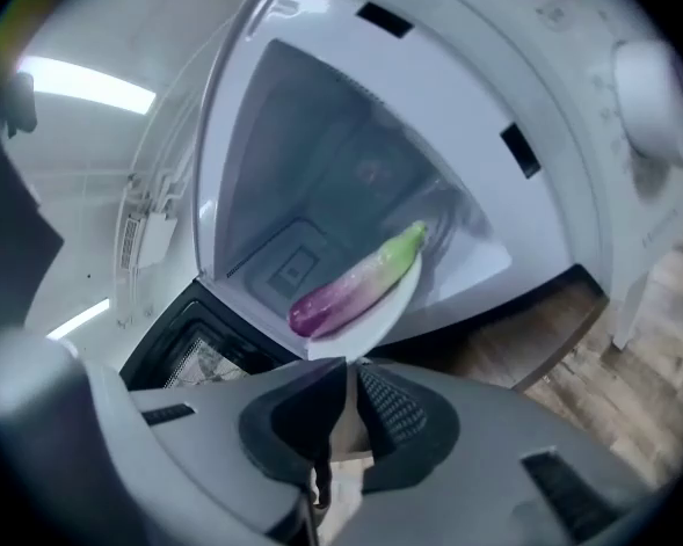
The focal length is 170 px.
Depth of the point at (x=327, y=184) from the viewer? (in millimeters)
Estimated at 340 mm.
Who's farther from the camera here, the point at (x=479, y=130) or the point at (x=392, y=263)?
My answer is the point at (x=392, y=263).
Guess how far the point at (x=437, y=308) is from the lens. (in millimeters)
115 mm or so.
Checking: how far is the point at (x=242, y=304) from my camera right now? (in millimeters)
241 mm from the camera.
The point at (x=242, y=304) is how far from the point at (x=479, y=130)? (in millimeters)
My estimate is 299 mm.
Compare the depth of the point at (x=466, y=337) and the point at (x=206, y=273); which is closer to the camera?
The closer one is the point at (x=466, y=337).
